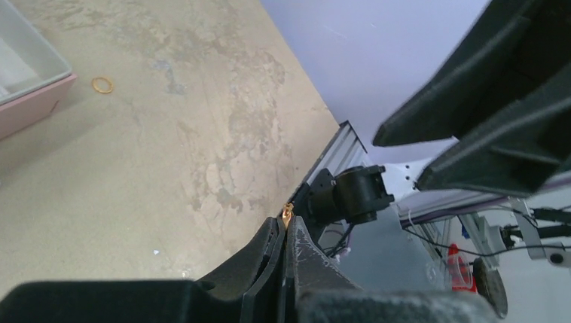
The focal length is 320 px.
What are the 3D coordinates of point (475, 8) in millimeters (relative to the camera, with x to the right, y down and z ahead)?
(343, -275, 565)

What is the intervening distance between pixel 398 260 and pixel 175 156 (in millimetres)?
585

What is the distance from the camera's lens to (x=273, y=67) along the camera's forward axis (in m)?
0.666

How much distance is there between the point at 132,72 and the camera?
42.8 centimetres

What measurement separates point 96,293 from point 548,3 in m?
0.216

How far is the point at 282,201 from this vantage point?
551 mm

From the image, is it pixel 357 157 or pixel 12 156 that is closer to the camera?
pixel 12 156

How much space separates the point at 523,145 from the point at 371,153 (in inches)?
26.53

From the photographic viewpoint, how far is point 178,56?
49.4 cm

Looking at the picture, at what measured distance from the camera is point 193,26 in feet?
1.769

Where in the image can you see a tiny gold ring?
[287,211]

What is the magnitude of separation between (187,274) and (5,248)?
0.171m

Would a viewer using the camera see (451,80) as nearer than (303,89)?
Yes

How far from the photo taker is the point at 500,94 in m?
0.179

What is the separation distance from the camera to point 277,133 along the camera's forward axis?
60.4cm

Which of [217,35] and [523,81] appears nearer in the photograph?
[523,81]

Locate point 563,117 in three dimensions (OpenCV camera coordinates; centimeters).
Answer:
(13.6, -2.2, 15.0)

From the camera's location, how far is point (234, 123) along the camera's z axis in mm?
532
